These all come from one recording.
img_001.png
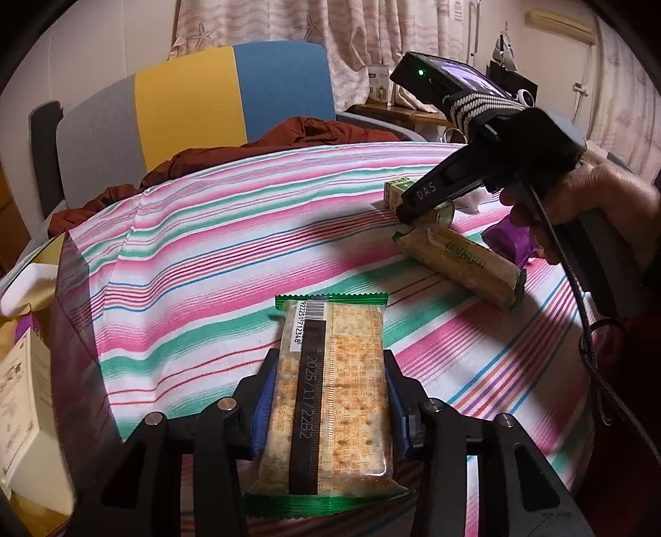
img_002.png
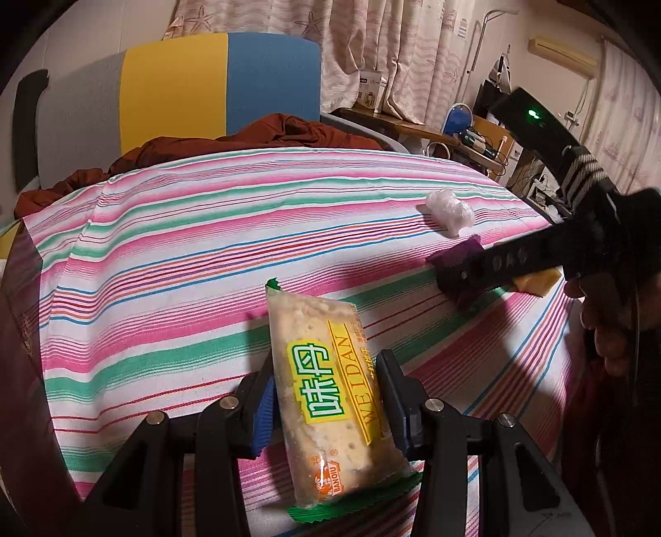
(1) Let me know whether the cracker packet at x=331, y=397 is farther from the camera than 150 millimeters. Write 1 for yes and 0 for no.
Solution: 0
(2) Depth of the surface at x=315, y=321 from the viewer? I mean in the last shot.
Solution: Close to 112 millimeters.
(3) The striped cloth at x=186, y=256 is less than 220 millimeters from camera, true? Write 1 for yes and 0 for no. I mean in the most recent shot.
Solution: 1
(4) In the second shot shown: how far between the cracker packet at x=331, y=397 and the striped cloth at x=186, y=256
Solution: It comes to 147 millimeters.
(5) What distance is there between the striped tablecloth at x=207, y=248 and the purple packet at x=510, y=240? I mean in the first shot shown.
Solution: I get 277 millimeters.
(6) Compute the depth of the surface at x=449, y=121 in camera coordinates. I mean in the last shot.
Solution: About 1401 millimeters from the camera.
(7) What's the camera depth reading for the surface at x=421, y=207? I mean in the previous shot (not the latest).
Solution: Close to 154 millimeters.
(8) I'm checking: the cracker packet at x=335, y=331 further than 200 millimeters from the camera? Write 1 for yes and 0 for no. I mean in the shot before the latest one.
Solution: 0
